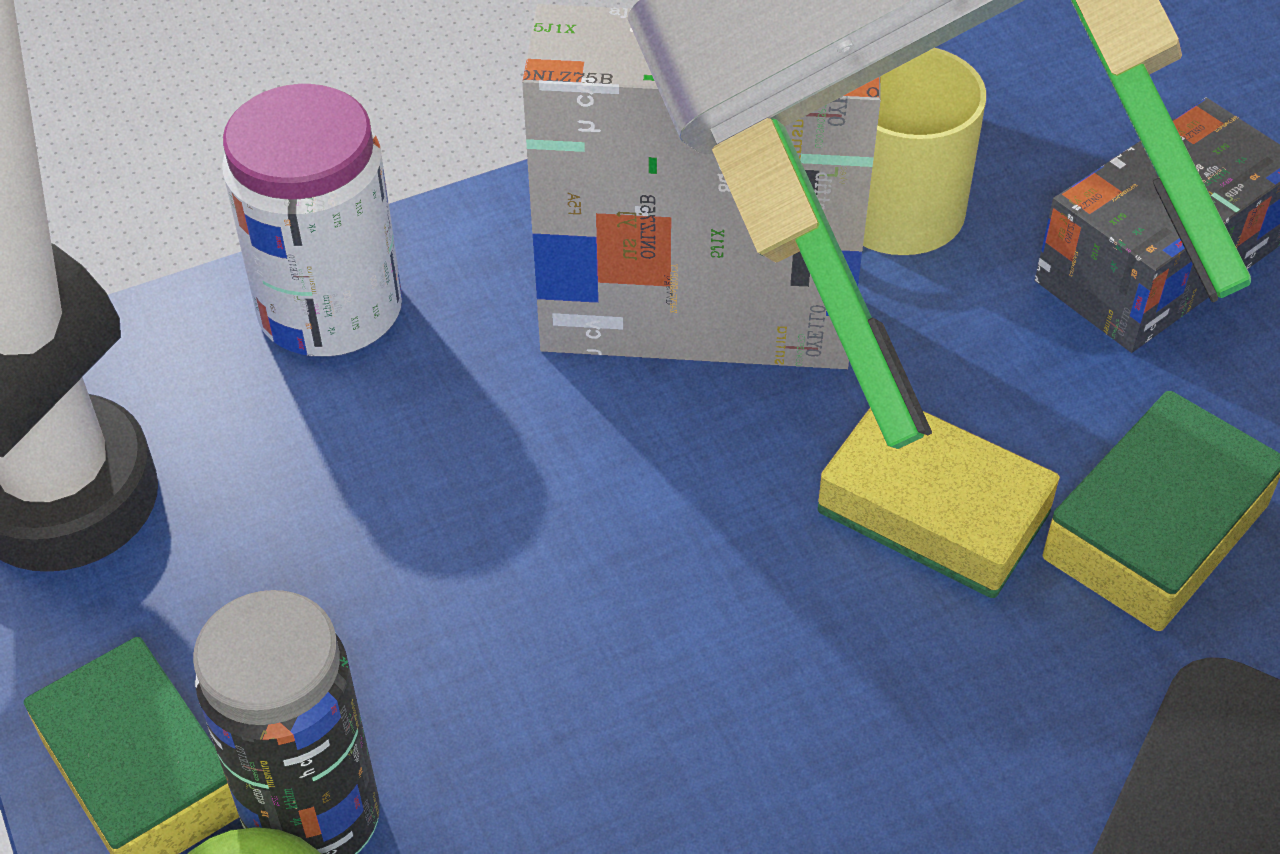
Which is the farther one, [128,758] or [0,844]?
[0,844]

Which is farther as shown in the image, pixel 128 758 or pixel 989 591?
pixel 989 591

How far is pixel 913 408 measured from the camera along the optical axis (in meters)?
0.549

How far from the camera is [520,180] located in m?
1.122

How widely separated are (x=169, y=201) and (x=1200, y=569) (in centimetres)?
146.5

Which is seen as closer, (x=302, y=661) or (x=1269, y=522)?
(x=302, y=661)

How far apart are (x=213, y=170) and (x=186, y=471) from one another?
1215 millimetres

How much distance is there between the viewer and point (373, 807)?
83.8 cm

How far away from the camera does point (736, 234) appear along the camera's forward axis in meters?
0.955

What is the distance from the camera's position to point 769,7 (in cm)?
55.5

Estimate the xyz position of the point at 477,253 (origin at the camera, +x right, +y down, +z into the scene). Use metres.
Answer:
(-0.093, -0.099, 1.084)

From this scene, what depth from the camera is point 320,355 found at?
1.026 m

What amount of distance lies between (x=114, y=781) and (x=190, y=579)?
139mm

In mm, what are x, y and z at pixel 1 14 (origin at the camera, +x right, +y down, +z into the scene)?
(-234, -151, 697)

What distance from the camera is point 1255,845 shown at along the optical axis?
83.6 cm

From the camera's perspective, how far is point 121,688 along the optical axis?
85.7cm

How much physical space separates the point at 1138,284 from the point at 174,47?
1.559 m
